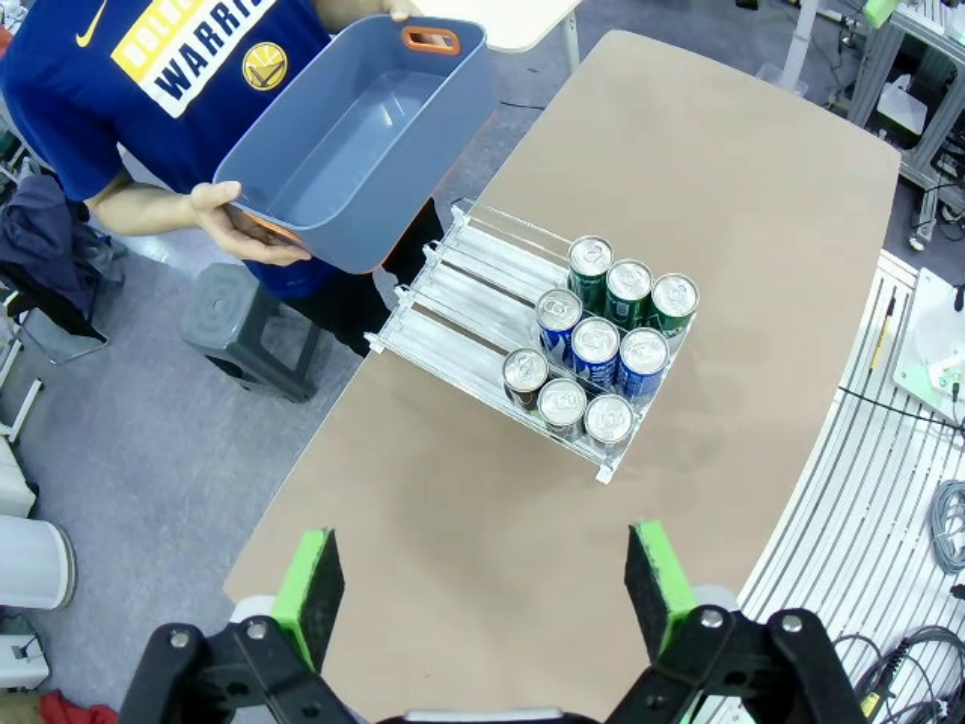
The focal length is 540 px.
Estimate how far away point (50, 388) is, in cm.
203.7
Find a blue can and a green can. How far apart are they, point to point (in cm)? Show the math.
Blue can: pixel (594, 335), depth ≈ 56.3 cm
Green can: pixel (628, 278), depth ≈ 57.6 cm
Difference across the image ≈ 7.6 cm
Depth difference = 57.6 - 56.3 = 1.3 cm
Distance = sqrt(difference across the image^2 + depth difference^2) = sqrt(7.6^2 + 1.3^2) = 7.7 cm
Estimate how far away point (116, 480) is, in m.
1.799
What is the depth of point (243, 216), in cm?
51.4
